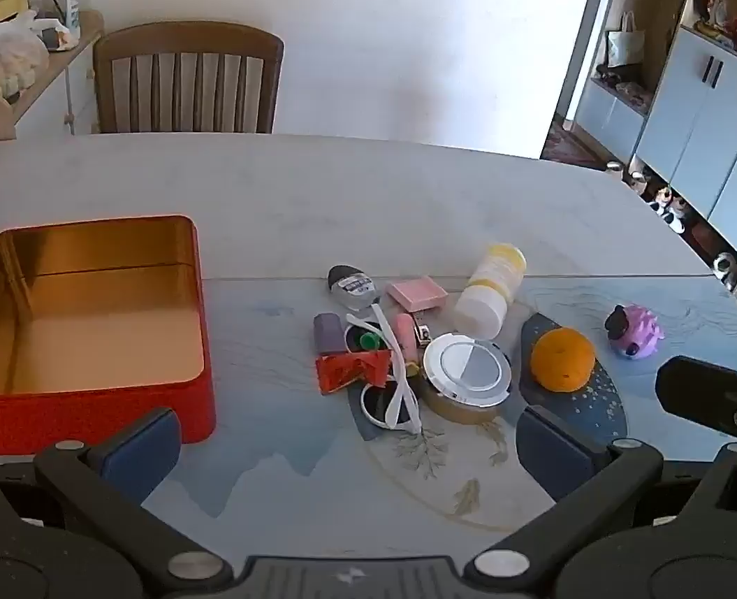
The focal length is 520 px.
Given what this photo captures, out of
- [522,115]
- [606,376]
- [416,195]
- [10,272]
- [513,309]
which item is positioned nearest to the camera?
[10,272]

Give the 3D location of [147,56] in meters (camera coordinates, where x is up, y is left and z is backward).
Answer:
(0.570, 0.518, -1.057)

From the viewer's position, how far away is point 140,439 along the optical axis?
0.344 feet

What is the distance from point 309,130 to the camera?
4.437 feet

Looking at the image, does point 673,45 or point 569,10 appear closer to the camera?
point 569,10

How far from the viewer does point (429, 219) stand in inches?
23.21

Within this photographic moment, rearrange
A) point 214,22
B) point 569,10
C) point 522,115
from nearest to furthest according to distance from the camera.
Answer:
point 214,22
point 569,10
point 522,115

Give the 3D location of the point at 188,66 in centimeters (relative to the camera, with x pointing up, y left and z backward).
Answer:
(55.8, 42.6, -110.9)

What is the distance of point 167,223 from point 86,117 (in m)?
0.81

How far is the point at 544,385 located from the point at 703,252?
2.35 metres

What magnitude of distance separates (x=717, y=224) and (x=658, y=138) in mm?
586

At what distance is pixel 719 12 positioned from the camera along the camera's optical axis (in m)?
1.95

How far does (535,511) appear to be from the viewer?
0.33 m

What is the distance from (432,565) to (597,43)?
3386 mm

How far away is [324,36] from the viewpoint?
1186 millimetres

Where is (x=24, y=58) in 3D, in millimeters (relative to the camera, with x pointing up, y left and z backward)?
(396, 564, -656)

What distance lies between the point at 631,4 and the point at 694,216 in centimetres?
136.7

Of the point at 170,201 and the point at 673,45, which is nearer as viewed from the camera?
the point at 170,201

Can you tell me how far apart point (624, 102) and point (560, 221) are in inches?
97.74

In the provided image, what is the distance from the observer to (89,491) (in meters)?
0.07

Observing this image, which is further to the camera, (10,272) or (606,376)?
(606,376)

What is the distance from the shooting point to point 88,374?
360 mm

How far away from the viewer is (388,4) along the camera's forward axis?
1162 millimetres
